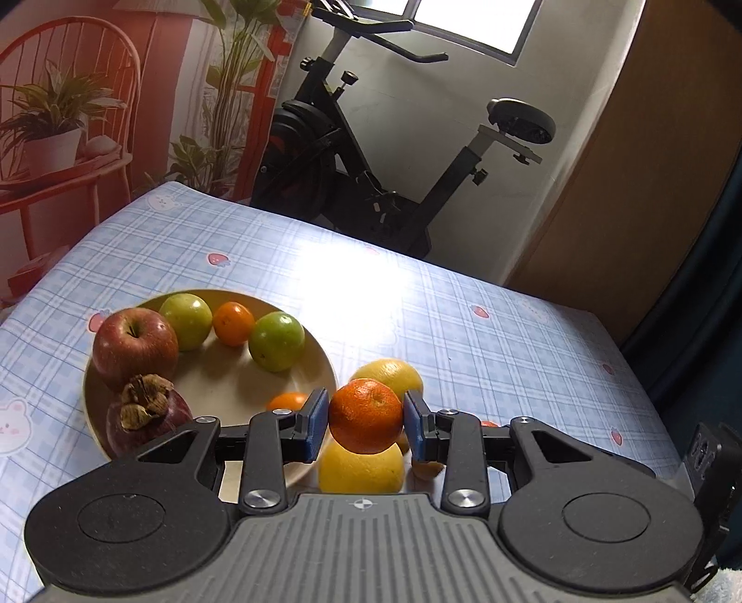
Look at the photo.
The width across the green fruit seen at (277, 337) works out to 0.043m.
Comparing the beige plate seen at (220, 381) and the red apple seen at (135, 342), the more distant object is the beige plate.
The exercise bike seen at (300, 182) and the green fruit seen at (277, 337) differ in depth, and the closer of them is the green fruit.
